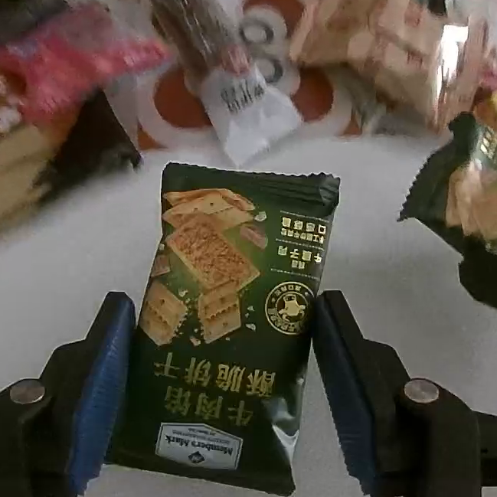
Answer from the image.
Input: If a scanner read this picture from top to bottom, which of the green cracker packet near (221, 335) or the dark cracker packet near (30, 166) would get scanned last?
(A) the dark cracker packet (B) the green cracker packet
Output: B
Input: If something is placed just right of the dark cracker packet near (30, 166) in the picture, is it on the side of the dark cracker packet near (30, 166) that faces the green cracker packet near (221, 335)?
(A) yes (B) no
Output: A
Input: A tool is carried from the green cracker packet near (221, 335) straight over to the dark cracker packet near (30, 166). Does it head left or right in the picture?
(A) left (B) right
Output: A
